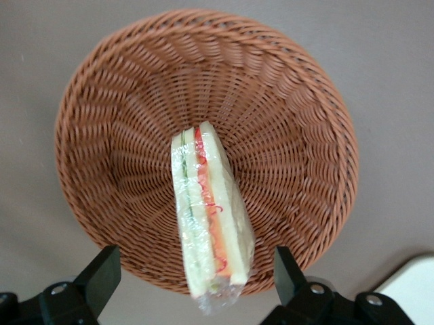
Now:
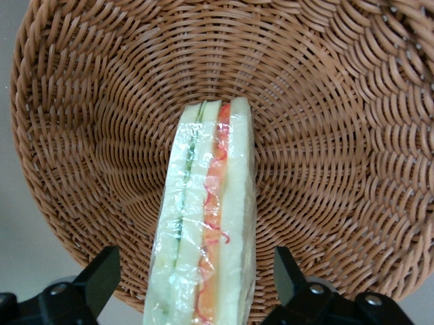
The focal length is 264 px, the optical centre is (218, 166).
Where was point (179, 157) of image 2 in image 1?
[177, 171]
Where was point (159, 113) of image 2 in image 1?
[156, 147]
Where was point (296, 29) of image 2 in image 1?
[225, 69]
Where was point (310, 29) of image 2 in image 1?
[233, 67]
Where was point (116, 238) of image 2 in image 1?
[152, 247]
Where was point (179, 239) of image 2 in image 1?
[192, 219]
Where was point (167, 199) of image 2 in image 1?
[178, 198]
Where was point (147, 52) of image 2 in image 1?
[136, 111]
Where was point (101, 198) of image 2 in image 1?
[132, 221]
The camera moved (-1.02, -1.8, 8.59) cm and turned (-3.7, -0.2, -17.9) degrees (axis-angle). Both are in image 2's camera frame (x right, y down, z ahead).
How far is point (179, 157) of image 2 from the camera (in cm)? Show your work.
Match in image 1: (177, 171)
Lens distortion: small
Without the rotation = (177, 171) rotated by (3.7, 0.2, 17.9) degrees = (181, 141)
Shift in y = 141 - 157 = -16 px
Pixels from centre = 141 - 166 = -25 px
Depth = (focal length · move down - pixels from centre · move ahead) / shift = (264 · (-1.8) - (-25) · 8.59) / (-16) = (-475.2 - (-214.75)) / (-16) = -260.45 / (-16) = 16.3 cm
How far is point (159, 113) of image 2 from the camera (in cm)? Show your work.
Match in image 1: (156, 147)
Lens distortion: small
Without the rotation = (156, 147) rotated by (3.7, 0.2, 17.9) degrees = (168, 112)
Shift in x = 168 - 159 = 9 px, too small to triangulate
Depth ≈ 20.3 cm
